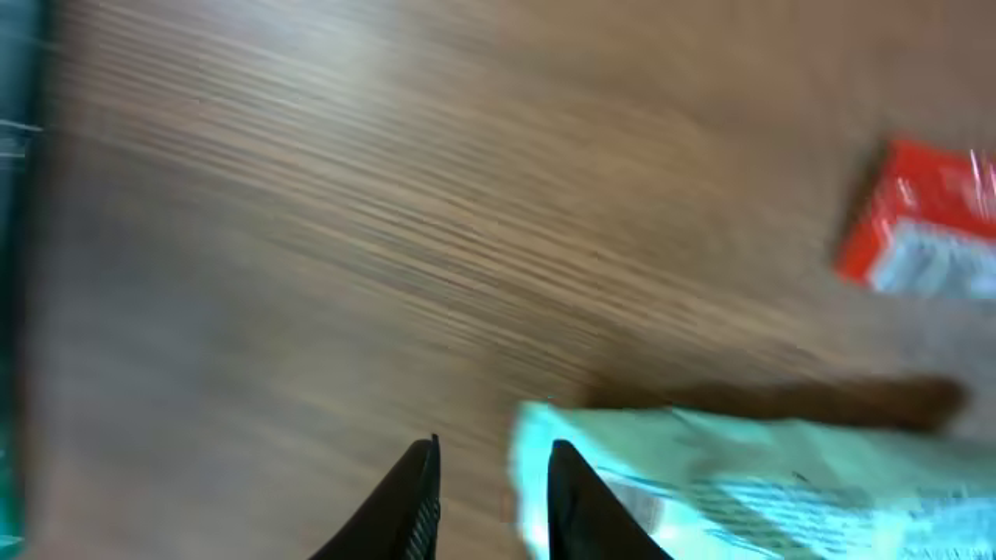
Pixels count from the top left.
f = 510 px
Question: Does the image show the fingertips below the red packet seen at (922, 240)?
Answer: yes

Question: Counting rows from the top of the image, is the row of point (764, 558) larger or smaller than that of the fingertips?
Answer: larger

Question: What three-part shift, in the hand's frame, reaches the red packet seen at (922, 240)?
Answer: 0.107 m to the right, then 0.028 m up, then 0.046 m forward

